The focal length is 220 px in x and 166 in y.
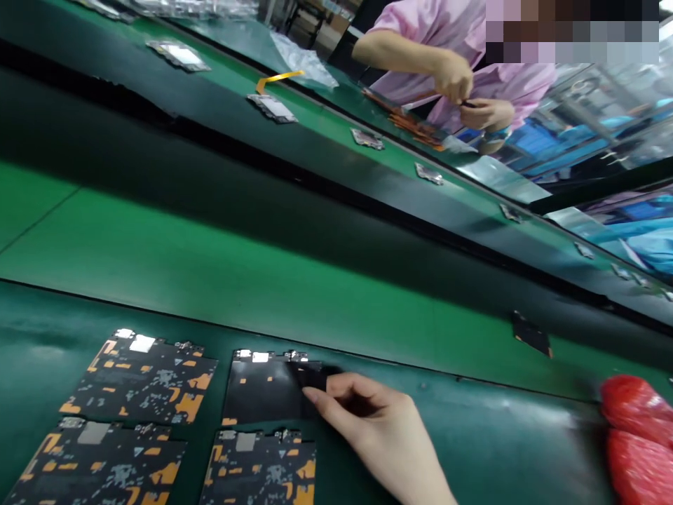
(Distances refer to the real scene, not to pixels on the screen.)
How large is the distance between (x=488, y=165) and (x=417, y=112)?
1.143 feet

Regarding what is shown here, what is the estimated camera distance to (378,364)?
10.87 inches

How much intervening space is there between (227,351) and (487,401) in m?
0.364

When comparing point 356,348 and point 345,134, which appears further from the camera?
point 345,134

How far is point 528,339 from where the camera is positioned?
1.708 feet

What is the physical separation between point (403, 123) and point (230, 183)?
0.636 m

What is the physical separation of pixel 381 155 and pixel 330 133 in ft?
0.452

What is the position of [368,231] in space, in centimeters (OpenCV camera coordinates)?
(4.7, -4.7, 41.1)

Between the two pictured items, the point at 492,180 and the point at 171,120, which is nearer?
the point at 171,120

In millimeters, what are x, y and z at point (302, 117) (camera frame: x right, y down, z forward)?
(-73, -367, 461)

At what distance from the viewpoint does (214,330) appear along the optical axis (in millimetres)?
189

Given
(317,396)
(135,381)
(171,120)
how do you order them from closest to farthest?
(135,381) < (317,396) < (171,120)

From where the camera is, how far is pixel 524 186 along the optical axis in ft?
3.364

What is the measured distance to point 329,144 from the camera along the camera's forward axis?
0.475 m

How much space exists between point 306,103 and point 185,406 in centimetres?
68.5

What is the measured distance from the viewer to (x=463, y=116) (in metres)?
0.725

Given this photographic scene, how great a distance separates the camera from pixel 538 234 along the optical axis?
34.00 inches

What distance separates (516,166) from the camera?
3.146 meters

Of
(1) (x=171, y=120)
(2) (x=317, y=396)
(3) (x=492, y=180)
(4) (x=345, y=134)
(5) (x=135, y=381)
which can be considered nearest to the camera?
(5) (x=135, y=381)

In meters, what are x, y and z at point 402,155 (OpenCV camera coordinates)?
(0.151, -0.317, 0.622)

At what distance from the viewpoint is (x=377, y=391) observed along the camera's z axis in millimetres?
208

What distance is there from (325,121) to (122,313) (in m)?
0.592
